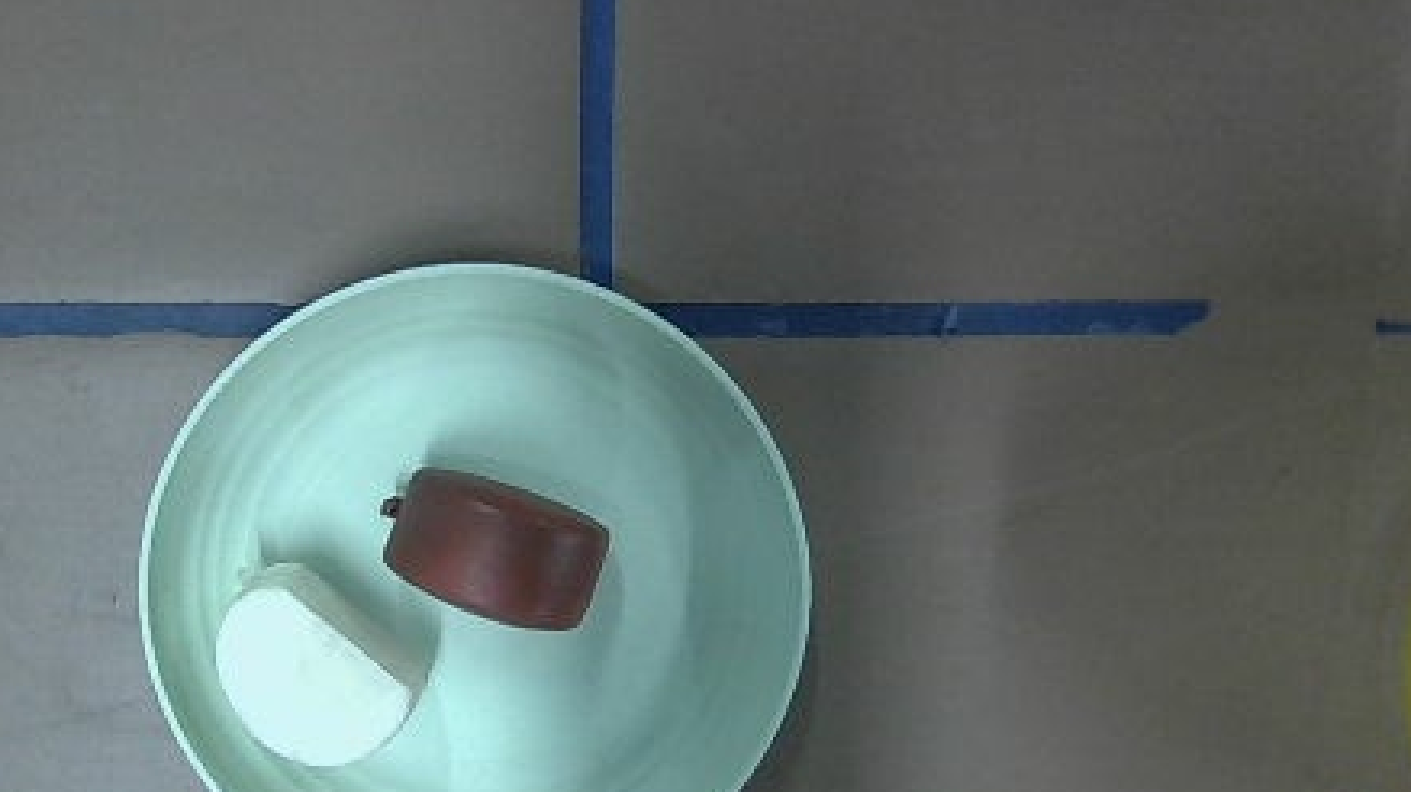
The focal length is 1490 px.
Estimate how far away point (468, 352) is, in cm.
45.1
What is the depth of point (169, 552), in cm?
44.8
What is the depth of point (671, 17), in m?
0.433
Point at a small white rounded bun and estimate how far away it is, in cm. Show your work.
Pixel: (323, 687)
Edges: (230, 607), (385, 743)
Size in pixels = √((385 − 230)² + (743 − 607)²) = 206 px
Real size ≈ 6.0 cm
Depth = focal length × real size ÷ size in pixels = 1490 × 6.0 ÷ 206 = 43.4 cm
